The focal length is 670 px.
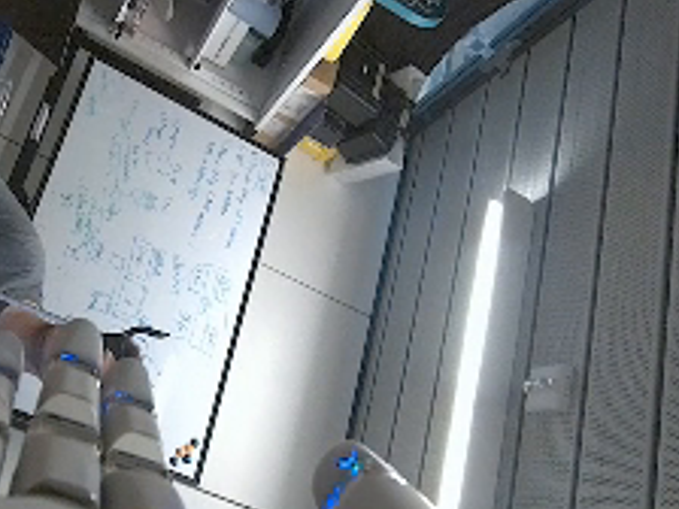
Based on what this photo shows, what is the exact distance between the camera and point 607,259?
2064mm

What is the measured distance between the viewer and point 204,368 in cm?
223.6

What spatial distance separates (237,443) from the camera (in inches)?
97.83

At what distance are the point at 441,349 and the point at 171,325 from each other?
964 mm

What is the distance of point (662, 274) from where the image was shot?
1.89 m

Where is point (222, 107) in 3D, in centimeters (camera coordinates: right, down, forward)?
(-47.4, -52.2, 265.0)

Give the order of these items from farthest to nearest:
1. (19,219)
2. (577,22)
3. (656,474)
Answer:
(577,22), (656,474), (19,219)

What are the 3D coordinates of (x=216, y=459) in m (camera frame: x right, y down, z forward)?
(-0.467, 0.711, 2.425)

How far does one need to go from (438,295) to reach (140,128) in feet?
4.04

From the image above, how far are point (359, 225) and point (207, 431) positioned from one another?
1222mm

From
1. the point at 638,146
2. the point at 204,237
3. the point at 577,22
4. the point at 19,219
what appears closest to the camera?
the point at 19,219

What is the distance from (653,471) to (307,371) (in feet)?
4.44

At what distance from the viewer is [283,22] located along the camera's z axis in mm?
2673

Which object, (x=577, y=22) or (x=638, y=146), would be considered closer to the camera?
(x=638, y=146)

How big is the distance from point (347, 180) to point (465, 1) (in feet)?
2.56

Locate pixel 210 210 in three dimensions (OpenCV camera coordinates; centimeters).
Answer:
(-48.1, -14.5, 242.3)

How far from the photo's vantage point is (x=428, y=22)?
2482 mm

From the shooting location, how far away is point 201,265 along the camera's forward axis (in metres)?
2.34

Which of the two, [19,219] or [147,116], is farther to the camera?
[147,116]

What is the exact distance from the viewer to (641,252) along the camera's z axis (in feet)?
6.48

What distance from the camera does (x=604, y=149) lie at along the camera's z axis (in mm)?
2260

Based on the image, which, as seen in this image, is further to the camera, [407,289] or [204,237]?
[407,289]

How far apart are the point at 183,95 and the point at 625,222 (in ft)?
4.86
